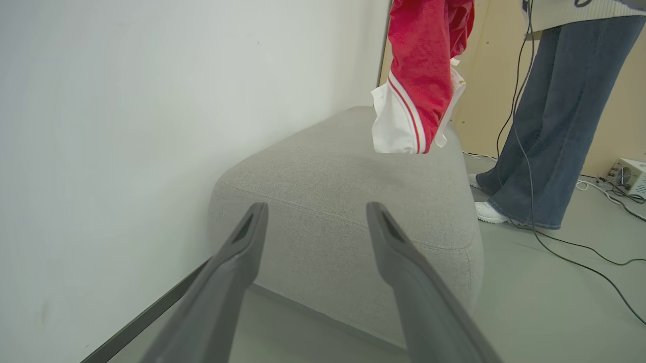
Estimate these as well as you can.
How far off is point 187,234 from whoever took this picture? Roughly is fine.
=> about 58 cm
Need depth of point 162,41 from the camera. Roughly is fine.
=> about 40 cm
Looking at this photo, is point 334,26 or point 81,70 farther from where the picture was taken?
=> point 334,26
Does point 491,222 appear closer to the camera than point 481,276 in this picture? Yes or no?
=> no
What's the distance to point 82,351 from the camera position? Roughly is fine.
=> about 42 cm
